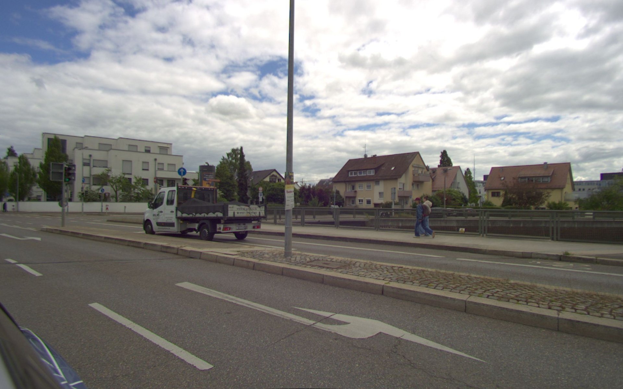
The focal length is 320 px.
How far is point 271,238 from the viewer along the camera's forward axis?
1488 centimetres

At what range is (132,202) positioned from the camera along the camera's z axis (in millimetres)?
51212

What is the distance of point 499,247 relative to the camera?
10.5 m

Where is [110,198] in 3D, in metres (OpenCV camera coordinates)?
(-32.19, 0.80, 53.03)

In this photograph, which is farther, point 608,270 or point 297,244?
point 297,244

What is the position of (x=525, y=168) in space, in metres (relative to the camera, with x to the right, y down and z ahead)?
(45.90, -5.17, 67.80)

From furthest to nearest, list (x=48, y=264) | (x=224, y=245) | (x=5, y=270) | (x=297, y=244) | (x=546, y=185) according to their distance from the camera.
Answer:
(x=546, y=185) > (x=297, y=244) > (x=224, y=245) > (x=48, y=264) > (x=5, y=270)

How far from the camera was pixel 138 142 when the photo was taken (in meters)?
56.9

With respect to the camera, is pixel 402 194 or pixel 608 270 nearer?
pixel 608 270

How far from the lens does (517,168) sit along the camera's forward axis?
69.1 meters

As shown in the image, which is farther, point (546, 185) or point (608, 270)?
point (546, 185)

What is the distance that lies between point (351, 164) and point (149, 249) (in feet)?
199

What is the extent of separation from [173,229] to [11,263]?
582 centimetres

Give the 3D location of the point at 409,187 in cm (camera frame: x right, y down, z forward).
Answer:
(1789, -101, 5665)

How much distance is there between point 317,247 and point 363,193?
165ft

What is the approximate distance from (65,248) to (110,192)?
48854 mm

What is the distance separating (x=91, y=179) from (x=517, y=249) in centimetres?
6029

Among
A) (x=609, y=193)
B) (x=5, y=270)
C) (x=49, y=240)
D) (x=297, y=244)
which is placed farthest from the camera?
(x=609, y=193)

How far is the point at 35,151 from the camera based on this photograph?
67.0m

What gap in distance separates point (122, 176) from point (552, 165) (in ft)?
259

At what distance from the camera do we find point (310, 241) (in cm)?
1365

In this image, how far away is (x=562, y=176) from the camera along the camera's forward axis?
6156cm

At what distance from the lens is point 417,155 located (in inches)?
2304
